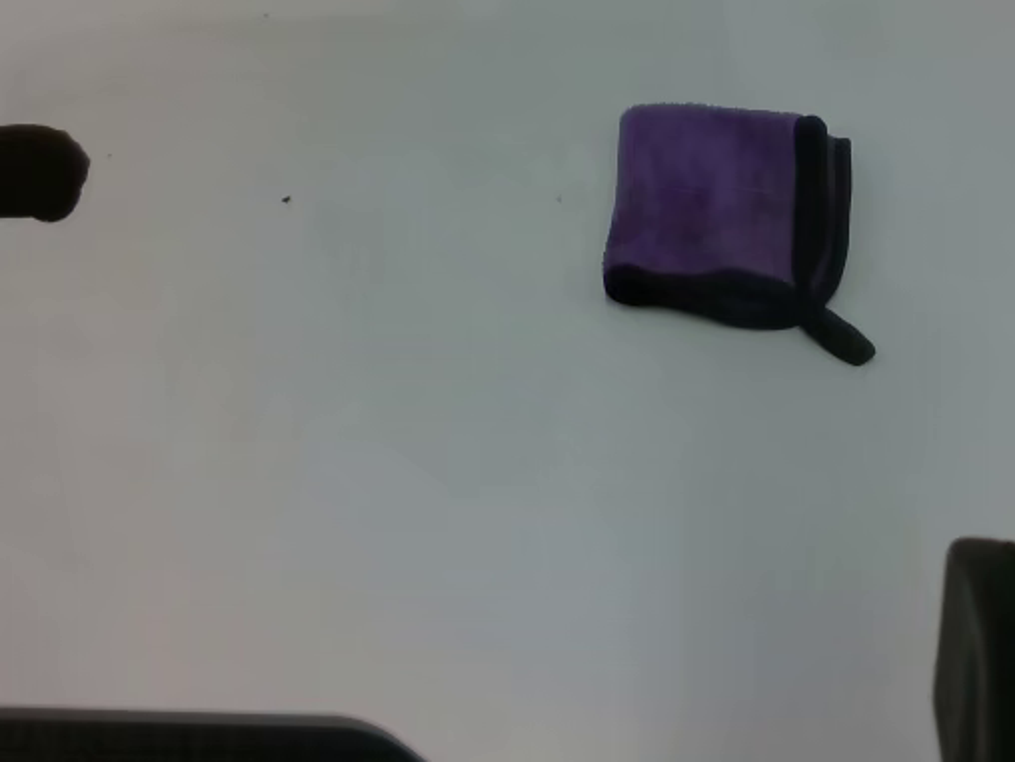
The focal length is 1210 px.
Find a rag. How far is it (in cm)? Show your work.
Location: (708, 203)
Edge pixels: (613, 214), (849, 242)
Size in pixels = √((849 − 613)² + (242 − 214)²) = 238 px
Physical size ≈ 11.2 cm
Distance = focal length × physical size ÷ size in pixels = 1210 × 11.2 ÷ 238 = 56.9 cm
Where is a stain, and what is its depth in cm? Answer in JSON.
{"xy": [38, 175], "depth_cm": 59.9}
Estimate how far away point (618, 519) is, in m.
0.51
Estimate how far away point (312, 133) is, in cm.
61.6
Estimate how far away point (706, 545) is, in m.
0.50
